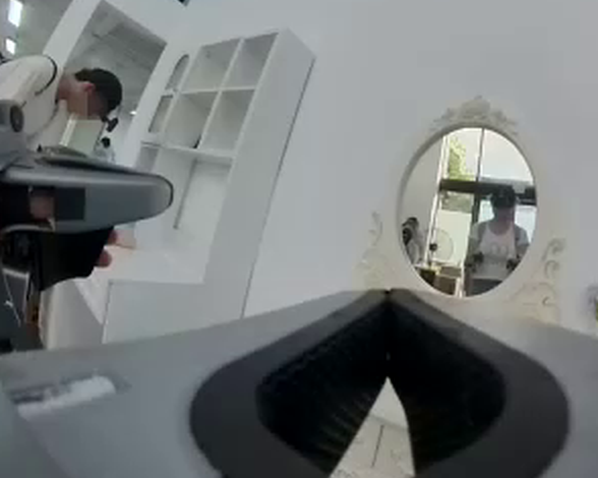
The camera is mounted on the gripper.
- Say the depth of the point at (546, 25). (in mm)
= 686
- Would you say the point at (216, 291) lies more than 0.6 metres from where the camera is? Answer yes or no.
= Yes.
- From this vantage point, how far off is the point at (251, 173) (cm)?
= 132.1
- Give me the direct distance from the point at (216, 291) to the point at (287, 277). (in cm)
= 29.7
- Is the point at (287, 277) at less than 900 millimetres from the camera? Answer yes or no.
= No.
